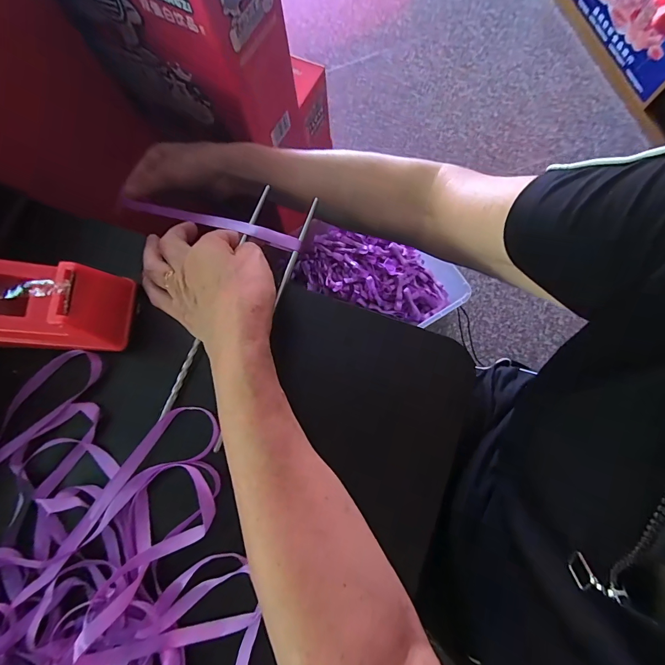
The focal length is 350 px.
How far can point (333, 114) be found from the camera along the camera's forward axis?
4.130ft

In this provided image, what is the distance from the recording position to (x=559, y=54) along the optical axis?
1.297m

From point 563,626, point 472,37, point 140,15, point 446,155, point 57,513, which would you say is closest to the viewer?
point 563,626

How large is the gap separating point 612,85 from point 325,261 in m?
1.398

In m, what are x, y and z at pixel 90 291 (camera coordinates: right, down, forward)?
(-0.173, -0.029, 0.252)

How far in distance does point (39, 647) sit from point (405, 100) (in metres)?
1.535

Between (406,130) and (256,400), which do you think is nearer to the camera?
(256,400)

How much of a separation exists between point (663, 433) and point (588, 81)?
65.12 inches

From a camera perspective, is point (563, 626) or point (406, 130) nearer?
point (563, 626)

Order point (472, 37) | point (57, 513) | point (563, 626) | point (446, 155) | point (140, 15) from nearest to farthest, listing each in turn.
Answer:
point (563, 626) → point (57, 513) → point (140, 15) → point (446, 155) → point (472, 37)

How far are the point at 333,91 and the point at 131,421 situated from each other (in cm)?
138.7

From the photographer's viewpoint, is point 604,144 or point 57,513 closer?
point 57,513

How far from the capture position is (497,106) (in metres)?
1.248

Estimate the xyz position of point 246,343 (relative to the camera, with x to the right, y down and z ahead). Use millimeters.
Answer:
(-53, 7, 219)

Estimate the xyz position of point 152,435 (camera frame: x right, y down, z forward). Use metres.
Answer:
(-0.135, 0.078, 0.266)

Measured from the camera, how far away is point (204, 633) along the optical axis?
241mm

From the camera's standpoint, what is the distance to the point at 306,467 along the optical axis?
0.224 m

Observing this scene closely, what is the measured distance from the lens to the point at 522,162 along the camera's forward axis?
1187 millimetres

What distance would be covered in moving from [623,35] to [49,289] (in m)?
1.776

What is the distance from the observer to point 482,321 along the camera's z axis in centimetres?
104.9

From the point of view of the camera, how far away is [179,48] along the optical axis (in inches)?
13.94

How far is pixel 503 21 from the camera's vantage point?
4.366 feet

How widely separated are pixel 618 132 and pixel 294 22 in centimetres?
124.8
